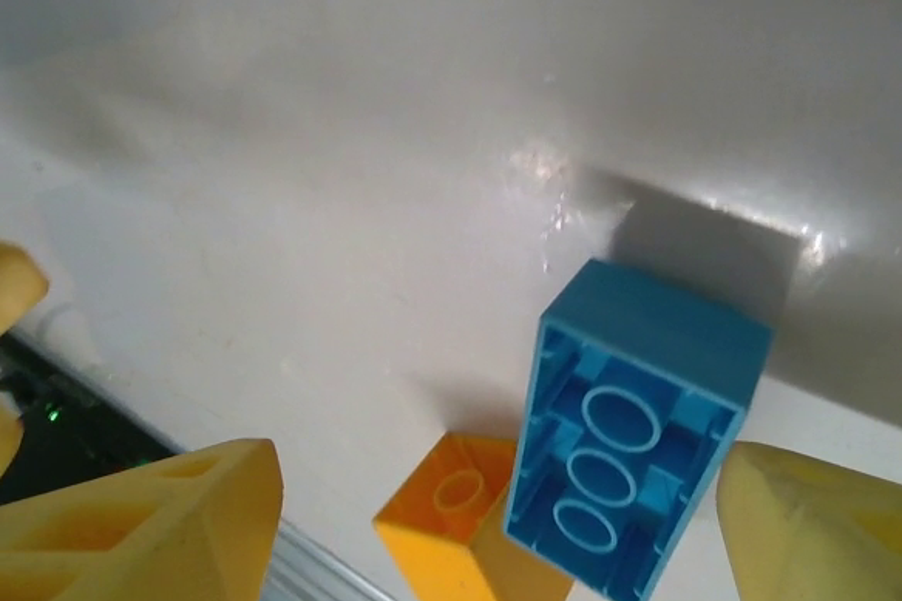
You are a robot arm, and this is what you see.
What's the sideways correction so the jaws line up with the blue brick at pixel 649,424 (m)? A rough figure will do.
0.02 m to the right
